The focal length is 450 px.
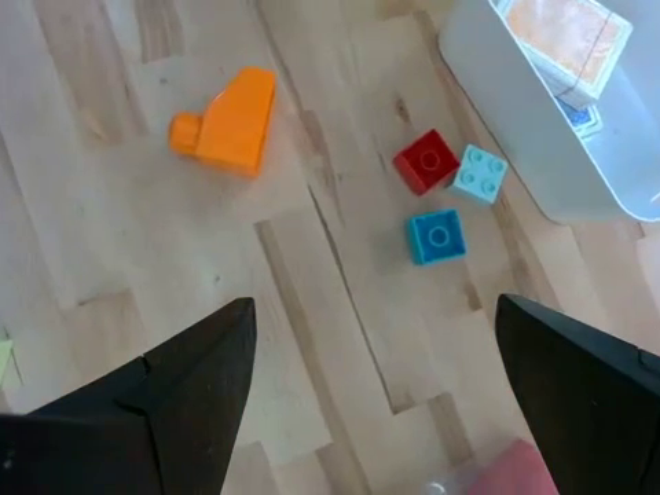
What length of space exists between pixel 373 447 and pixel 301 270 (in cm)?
12.8

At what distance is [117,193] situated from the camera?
11.67 inches

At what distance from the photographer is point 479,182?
0.994 feet

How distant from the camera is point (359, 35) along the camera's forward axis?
0.324 m

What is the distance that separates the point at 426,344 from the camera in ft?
1.015

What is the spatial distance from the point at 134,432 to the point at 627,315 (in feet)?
1.213

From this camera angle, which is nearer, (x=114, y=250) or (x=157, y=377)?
(x=157, y=377)

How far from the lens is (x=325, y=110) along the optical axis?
0.316 metres

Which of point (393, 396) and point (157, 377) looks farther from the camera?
point (393, 396)

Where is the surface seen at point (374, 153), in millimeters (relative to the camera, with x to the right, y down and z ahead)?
(32, -67, 317)

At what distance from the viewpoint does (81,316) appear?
0.943 feet

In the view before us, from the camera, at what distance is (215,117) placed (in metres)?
0.277

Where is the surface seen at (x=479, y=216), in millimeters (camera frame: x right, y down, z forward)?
(109, -23, 322)

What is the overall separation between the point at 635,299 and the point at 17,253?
433 mm

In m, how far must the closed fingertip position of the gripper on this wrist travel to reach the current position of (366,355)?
0.204

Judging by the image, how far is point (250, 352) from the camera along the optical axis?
101mm

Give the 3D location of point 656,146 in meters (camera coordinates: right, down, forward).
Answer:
(0.254, -0.079, 0.336)

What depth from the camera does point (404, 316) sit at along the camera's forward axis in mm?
310

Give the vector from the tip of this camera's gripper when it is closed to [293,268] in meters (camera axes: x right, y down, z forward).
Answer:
(-0.039, -0.004, 0.196)

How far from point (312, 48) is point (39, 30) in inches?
7.16

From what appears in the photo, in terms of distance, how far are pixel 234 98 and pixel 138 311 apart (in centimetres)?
14.9

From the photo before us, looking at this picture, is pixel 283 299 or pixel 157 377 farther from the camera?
pixel 283 299

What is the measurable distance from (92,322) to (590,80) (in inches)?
14.30

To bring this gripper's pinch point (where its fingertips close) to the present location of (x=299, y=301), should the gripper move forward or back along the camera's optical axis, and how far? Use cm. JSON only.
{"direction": "forward", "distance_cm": 19.4}

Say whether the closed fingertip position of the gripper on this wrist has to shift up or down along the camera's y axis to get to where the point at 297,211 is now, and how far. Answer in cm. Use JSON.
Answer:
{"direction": "up", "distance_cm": 4.3}
